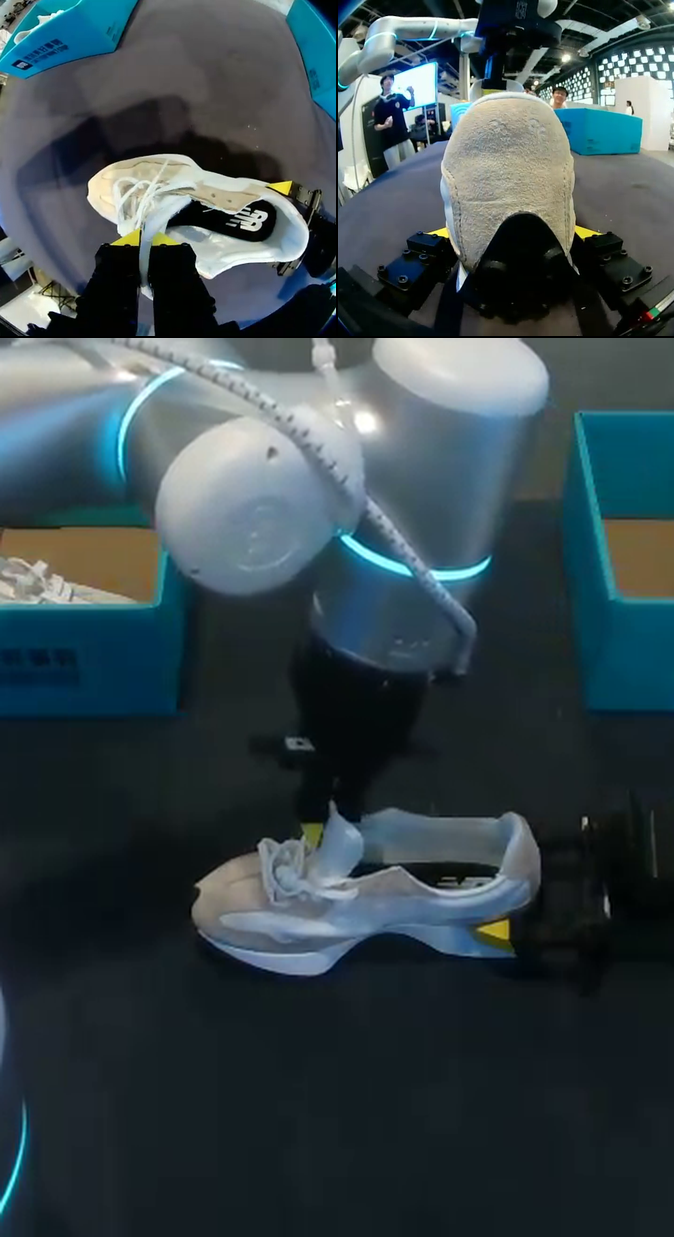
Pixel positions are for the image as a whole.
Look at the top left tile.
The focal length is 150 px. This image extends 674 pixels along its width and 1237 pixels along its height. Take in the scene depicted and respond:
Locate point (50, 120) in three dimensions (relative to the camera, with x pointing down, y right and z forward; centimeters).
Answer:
(-10.7, -24.9, 24.2)

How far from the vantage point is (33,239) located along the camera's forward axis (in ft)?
0.929

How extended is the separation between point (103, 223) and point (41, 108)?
306 millimetres

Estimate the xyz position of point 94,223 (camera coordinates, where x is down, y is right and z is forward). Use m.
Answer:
(0.103, -0.133, 0.243)

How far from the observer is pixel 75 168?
9.44 inches

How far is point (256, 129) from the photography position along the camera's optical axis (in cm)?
19.9

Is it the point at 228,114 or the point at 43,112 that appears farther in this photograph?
the point at 43,112

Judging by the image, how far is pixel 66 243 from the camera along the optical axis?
25.9 cm

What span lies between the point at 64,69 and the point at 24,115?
0.180m

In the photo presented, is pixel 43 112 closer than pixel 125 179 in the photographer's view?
No

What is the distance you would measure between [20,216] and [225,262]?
0.548 m

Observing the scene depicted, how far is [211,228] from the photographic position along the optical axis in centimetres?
17.3

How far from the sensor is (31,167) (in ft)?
0.849

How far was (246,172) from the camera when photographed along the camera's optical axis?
0.206 m

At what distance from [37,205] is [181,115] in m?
0.386

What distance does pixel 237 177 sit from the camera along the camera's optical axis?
209 mm

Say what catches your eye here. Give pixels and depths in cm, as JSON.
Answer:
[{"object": "pale shoe", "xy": [110, 194], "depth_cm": 16.3}, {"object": "dark worktop", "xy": [204, 69], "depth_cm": 20.1}]

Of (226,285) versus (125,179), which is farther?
(226,285)
